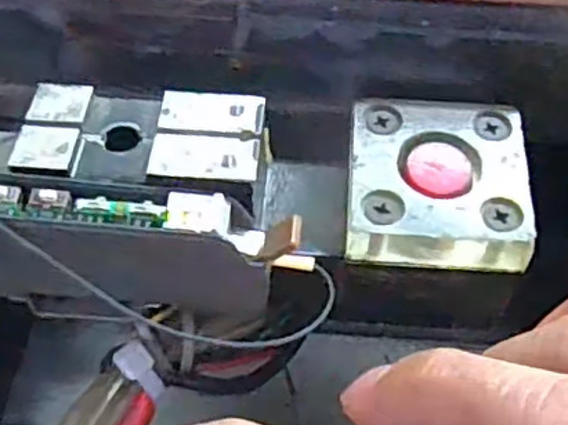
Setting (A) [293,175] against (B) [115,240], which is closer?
(B) [115,240]

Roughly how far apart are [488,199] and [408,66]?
0.040 meters

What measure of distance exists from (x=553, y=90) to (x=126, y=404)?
0.415 ft

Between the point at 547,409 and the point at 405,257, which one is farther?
the point at 405,257

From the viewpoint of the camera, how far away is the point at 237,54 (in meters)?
0.191

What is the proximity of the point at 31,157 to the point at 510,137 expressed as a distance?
107 millimetres

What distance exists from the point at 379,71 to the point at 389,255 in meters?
0.047

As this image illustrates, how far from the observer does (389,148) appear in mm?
179

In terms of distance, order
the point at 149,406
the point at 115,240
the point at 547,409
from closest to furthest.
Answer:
the point at 547,409
the point at 115,240
the point at 149,406

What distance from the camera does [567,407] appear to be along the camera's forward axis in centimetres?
11.7

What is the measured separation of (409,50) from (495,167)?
0.035m

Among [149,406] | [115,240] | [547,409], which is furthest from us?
[149,406]

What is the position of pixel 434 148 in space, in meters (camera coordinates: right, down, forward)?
(0.035, -0.015, 0.180)

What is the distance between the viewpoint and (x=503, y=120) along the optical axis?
7.26 inches

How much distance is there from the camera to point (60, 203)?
15.6 centimetres

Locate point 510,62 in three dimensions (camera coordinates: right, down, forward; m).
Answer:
(0.055, -0.036, 0.187)

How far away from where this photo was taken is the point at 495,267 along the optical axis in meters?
0.175

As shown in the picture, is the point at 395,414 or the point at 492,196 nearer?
the point at 395,414

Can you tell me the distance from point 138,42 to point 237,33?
2.4cm

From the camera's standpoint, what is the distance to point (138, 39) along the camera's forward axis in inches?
7.52

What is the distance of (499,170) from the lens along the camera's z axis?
0.176m

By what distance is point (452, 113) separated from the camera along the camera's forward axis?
0.610 ft

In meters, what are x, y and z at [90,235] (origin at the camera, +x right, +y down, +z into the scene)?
(-0.038, 0.004, 0.156)
